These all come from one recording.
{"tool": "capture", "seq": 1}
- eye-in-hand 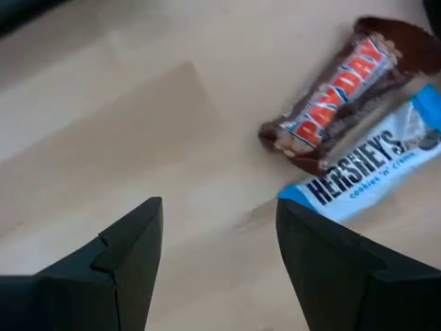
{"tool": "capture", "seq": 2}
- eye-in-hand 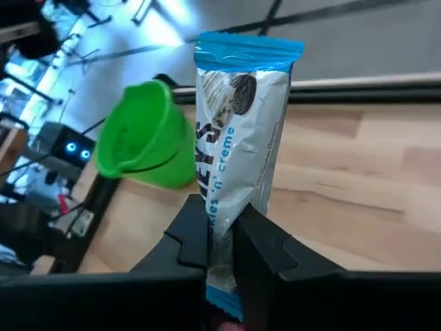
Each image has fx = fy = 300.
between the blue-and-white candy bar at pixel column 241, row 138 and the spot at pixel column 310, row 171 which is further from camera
The spot at pixel column 310, row 171.
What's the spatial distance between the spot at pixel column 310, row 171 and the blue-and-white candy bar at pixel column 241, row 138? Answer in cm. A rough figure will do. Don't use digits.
Thirty-three centimetres.
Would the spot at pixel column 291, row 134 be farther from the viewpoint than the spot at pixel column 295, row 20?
No.
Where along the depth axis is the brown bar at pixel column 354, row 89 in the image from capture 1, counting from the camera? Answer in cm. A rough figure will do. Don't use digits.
Fifteen centimetres.
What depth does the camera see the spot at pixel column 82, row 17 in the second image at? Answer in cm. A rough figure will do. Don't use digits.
Three hundred eighty-eight centimetres.
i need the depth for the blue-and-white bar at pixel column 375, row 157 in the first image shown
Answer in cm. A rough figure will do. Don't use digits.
Sixteen centimetres.
